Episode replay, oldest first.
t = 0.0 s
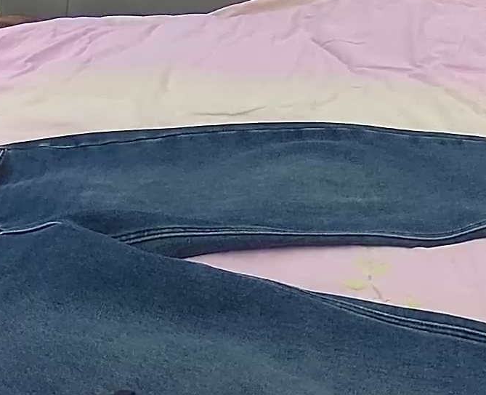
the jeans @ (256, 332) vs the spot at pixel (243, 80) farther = The spot at pixel (243, 80)
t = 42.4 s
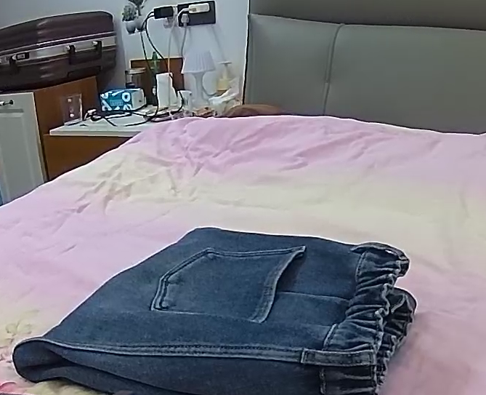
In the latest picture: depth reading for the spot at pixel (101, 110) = 1.98 m
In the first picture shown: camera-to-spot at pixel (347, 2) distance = 0.99 m
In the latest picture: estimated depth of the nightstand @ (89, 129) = 1.77 m
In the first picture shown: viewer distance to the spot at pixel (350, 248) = 0.53 m
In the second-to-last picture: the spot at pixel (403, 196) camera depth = 0.58 m
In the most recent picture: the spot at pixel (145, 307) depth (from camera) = 0.46 m
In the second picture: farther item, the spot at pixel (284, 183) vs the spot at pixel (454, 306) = The spot at pixel (284, 183)
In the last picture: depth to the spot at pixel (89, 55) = 1.99 m
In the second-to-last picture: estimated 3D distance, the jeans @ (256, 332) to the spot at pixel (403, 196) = 0.25 m
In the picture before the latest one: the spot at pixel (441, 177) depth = 0.60 m
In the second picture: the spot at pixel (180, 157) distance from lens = 1.02 m
